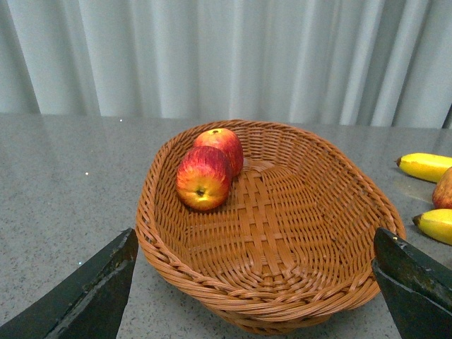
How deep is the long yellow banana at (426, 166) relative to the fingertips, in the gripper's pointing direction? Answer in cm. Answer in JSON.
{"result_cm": 29.9}
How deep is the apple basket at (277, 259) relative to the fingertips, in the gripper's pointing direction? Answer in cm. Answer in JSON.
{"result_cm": 11.7}
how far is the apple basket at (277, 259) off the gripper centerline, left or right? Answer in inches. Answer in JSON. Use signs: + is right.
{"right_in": 1.6}
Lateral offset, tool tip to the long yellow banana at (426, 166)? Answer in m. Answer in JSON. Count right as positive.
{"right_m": 0.299}
